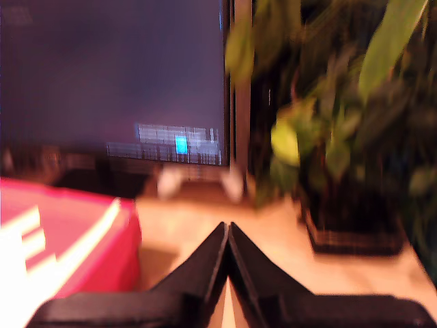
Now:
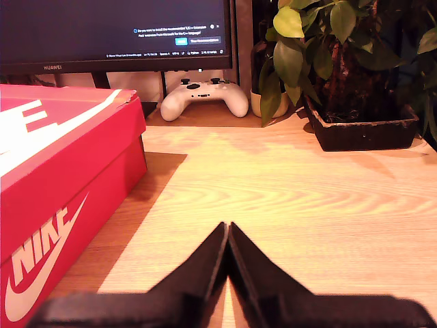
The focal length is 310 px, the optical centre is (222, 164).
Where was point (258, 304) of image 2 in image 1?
on the gripper
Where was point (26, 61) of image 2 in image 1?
[26, 145]
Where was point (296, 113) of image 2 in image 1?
[290, 198]
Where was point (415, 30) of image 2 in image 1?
[406, 162]
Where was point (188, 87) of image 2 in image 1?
hidden
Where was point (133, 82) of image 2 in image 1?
hidden
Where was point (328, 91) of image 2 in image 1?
[321, 193]
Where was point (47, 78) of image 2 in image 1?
hidden
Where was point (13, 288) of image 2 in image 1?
out of view
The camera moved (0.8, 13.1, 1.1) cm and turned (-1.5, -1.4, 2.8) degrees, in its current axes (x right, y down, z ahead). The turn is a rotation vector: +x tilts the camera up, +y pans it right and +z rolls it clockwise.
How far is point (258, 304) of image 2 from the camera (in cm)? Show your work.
In image 1: it moves with the camera, so can't triangulate
Estimated depth ≈ 7.2 cm
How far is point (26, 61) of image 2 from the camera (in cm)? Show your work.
In image 1: (26, 145)
Lens distortion: small
With the camera's turn undone = (26, 145) rotated by (1.5, 1.4, -2.8) degrees = (35, 146)
Parallax in y = 146 - 61 = 85 px
Pixels from centre = 146 - 164 = -18 px
Depth = (focal length * move down - pixels from centre * move ahead) / parallax = (310 * 13.1 - (-18) * 1.1) / 85 = (4061 - (-19.8)) / 85 = 4080.8 / 85 = 48.0 cm
